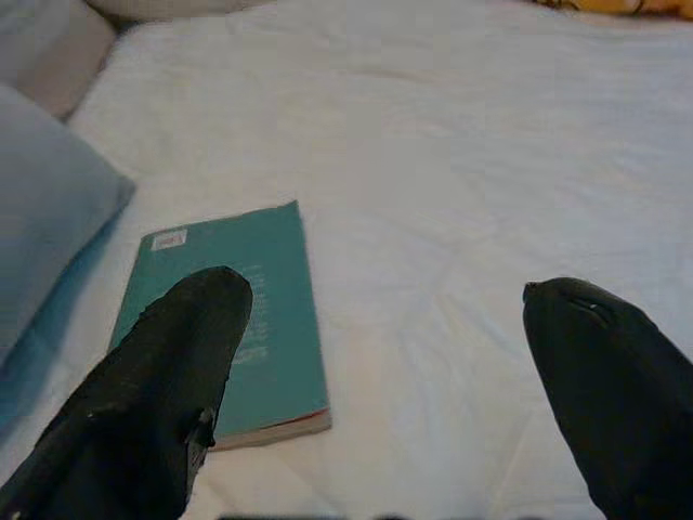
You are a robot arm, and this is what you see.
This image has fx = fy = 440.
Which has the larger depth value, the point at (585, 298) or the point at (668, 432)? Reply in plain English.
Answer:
The point at (585, 298) sits farther back.
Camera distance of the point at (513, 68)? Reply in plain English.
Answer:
Roughly 0.576 m.
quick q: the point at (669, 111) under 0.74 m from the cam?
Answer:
Yes
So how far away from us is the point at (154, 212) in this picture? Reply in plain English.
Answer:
The point at (154, 212) sits about 0.418 m away.
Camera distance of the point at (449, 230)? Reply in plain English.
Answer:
0.363 m from the camera.
